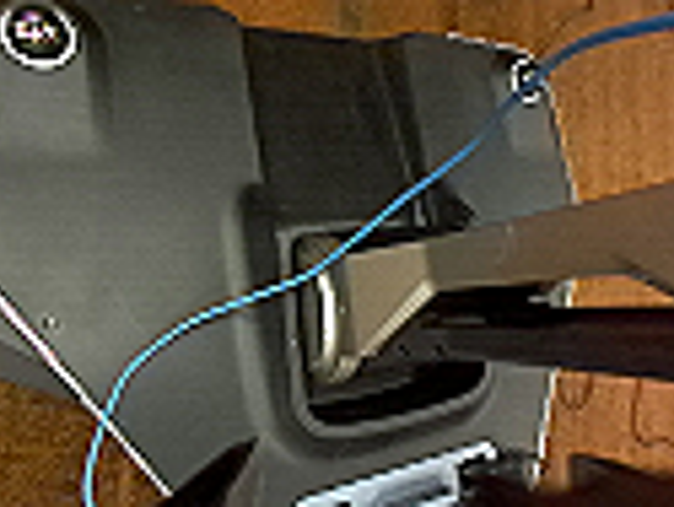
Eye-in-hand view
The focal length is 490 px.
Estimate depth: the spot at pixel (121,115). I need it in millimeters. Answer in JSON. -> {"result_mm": 411}
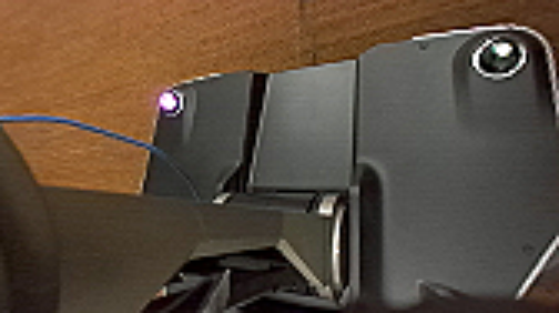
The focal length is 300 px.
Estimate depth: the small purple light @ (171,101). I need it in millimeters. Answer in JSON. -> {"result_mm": 577}
